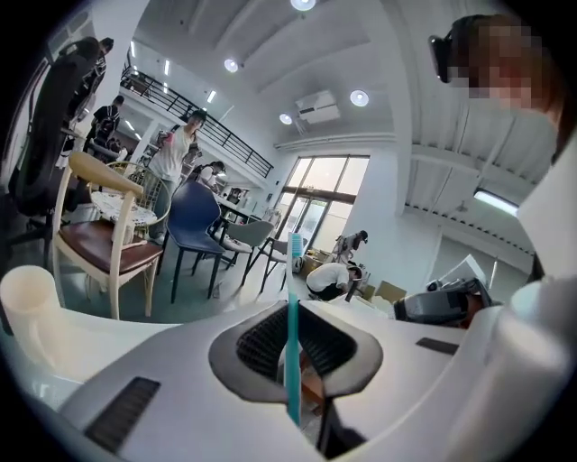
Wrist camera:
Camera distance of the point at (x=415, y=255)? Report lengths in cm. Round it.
Maybe 248 centimeters.
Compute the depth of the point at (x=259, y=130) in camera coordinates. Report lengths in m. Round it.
5.37 meters from the camera.
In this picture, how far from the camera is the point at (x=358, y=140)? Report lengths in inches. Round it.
Somewhere near 153 inches.
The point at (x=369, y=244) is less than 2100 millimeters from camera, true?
Nope.
